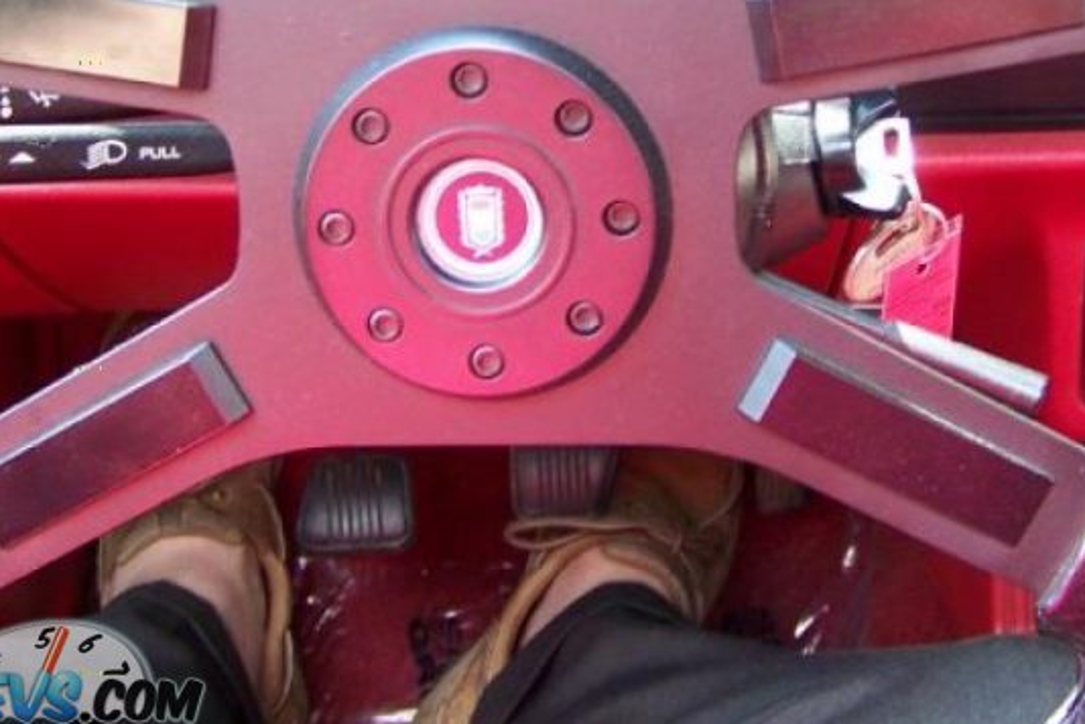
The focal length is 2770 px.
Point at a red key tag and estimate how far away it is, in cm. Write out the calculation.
Position in the image: (927, 285)
Opposite edges: (909, 324), (955, 214)
Span in the image = sqrt((955 - 909)^2 + (324 - 214)^2) = 119 px
True span: about 4.2 cm
Distance from the camera = focal length * true span / span in the image = 2770 * 4.2 / 119 = 97.8 cm
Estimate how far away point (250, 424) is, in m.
0.850
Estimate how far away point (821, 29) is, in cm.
81.6
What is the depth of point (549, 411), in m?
0.851
